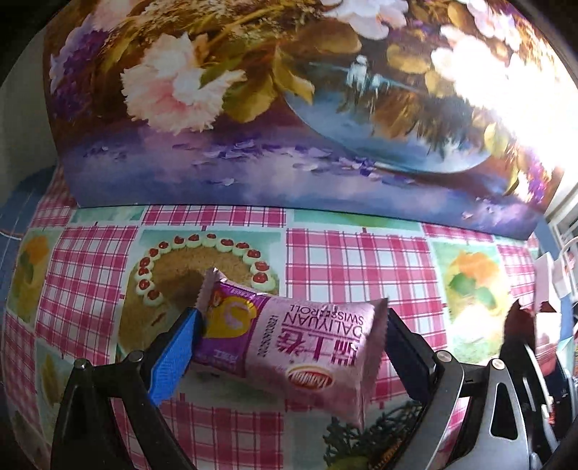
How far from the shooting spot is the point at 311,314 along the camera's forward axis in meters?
0.095

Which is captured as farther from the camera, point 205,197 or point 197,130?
point 205,197

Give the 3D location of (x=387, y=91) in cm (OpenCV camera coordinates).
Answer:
(6.1, -9.6, 10.0)

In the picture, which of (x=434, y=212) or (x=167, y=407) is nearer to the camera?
(x=167, y=407)

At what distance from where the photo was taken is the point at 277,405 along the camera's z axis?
0.105 meters

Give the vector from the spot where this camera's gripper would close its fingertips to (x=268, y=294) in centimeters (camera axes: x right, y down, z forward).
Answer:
(-0.9, -1.2, -2.4)

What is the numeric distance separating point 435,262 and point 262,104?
0.580ft

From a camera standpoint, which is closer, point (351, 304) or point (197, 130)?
point (351, 304)

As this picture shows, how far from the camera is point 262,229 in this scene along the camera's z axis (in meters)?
0.161

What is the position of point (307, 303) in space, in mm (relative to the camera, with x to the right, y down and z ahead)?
(9, 25, 100)

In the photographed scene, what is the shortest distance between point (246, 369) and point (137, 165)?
0.163 m

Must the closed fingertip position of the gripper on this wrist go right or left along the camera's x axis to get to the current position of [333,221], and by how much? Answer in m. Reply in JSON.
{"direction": "right", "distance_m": 0.036}

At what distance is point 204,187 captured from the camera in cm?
15.5

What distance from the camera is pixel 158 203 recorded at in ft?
0.538

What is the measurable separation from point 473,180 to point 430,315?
0.402 ft

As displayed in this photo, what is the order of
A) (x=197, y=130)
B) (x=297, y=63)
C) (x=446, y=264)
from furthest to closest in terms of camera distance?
1. (x=446, y=264)
2. (x=197, y=130)
3. (x=297, y=63)

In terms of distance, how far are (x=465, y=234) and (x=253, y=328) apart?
223mm

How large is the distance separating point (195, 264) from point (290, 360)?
0.311 feet

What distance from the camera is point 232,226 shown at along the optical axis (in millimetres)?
161

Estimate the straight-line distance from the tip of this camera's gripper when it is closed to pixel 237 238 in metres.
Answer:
0.061

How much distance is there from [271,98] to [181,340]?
136 millimetres

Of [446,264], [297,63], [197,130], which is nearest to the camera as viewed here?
[297,63]

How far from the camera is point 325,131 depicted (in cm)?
12.4

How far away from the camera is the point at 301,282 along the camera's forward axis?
14.4 centimetres

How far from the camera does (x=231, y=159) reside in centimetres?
14.0

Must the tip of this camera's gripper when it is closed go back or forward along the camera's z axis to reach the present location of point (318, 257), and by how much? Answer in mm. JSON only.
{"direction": "forward", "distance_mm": 22}

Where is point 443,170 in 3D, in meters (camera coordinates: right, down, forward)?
(0.123, -0.061, 0.135)
